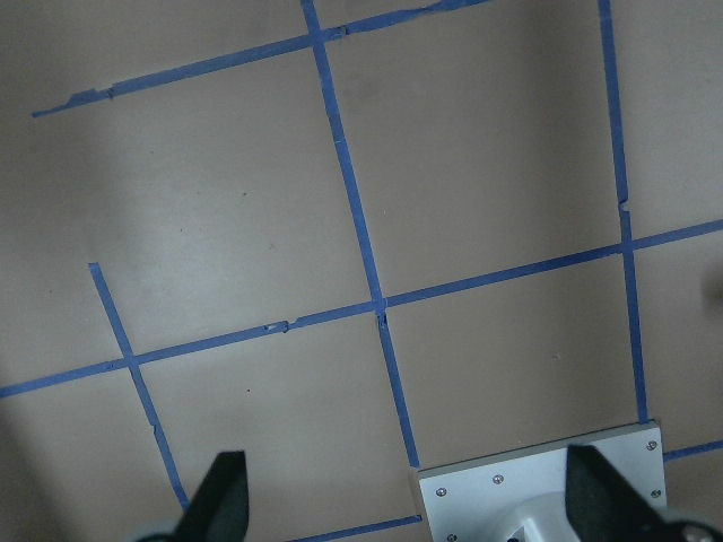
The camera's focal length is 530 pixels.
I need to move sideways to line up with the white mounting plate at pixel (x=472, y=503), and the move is 10.1 cm to the right.
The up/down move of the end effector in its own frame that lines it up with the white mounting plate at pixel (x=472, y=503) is 22.7 cm down.
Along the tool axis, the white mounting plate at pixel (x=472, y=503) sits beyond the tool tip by 36.8 cm.
